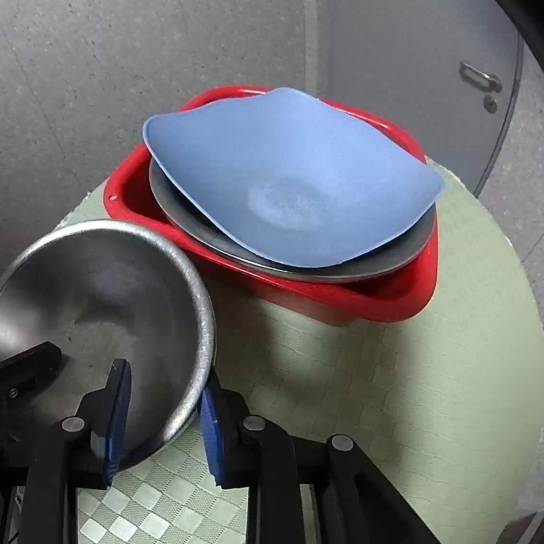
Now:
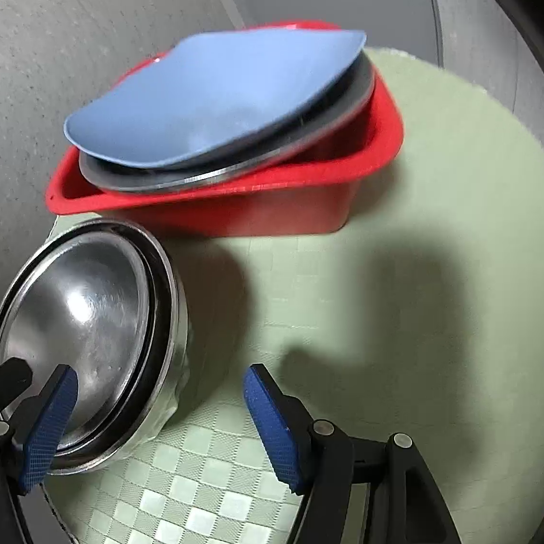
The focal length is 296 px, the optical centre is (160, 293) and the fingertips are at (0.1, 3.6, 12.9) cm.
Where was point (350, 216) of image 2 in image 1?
[356, 319]
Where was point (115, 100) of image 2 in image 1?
[199, 120]
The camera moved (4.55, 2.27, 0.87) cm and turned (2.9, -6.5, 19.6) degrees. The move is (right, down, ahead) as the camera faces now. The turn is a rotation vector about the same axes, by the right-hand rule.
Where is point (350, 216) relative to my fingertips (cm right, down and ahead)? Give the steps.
Match in image 1: (356, 319)
Lens distortion: too large to triangulate
Depth by eye ≈ 17.2 cm
Right of the camera ≈ 13.4 cm
Down from the camera ≈ -5.4 cm
From the fingertips = (right, down, depth) − fingertips = (13.4, -5.4, 17.2) − (0.1, 3.6, 12.9) = (13.3, -9.0, 4.3) cm
Would the fingertips close on that exact spot? no
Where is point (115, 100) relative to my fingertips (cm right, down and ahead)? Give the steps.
Match in image 1: (199, 120)
Lens distortion: too large to triangulate
Depth by eye ≈ 21.0 cm
Right of the camera ≈ -3.8 cm
Down from the camera ≈ -16.5 cm
From the fingertips = (right, down, depth) − fingertips = (-3.8, -16.5, 21.0) − (0.1, 3.6, 12.9) = (-3.9, -20.1, 8.1) cm
Would the fingertips close on that exact spot? no
